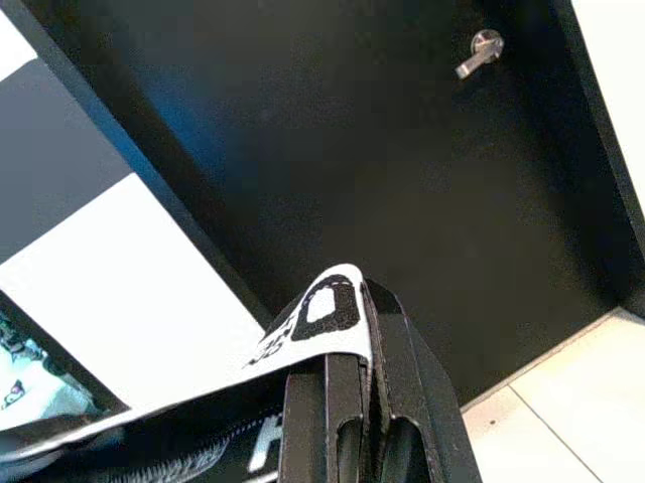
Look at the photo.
Operator: Work out how far the point at 160,128 is from the small silver door handle at 483,52.
Robot: 688 millimeters
Operator: Given 570 millimeters, is the small silver door handle at 483,52 nearer the camera than that? Answer yes or no.
Robot: No
Operator: Please give distance of the point at 177,319 from the point at 505,78.
Robot: 857 millimeters
Operator: I'd like the distance from the camera to the point at 99,285.
Robot: 756 millimeters
Operator: Report the depth value at the point at 160,128.
Robot: 792 millimeters
